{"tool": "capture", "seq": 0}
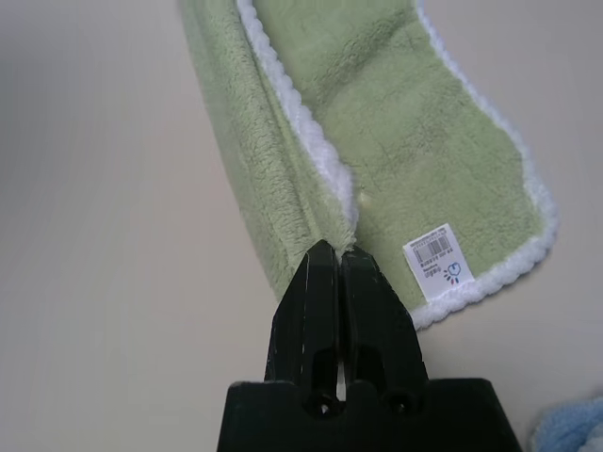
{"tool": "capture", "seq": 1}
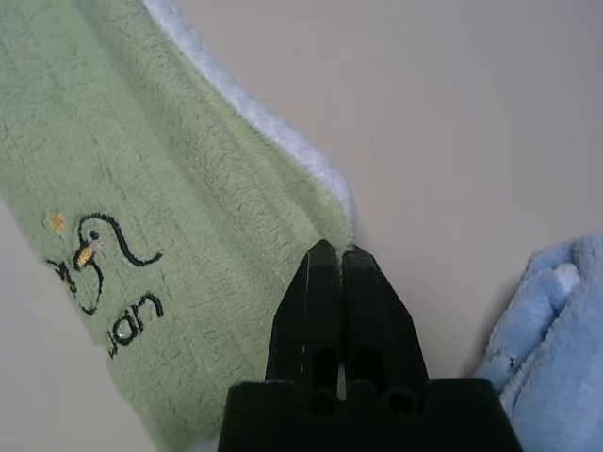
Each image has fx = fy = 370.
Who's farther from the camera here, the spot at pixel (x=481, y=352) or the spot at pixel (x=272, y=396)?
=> The spot at pixel (x=481, y=352)
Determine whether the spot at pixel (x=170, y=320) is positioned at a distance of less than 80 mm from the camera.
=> No
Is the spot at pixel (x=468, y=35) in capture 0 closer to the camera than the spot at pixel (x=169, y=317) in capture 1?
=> No
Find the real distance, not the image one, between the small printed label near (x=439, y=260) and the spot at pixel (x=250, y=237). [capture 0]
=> 93 mm
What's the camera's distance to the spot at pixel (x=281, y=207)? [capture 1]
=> 146 mm
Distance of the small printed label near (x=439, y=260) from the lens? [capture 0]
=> 173 mm
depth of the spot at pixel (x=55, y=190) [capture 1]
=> 142 mm
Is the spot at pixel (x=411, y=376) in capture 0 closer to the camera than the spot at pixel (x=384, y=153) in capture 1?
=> Yes
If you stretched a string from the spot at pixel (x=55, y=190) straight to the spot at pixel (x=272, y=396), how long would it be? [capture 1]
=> 125 mm
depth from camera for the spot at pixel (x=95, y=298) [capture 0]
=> 182 mm
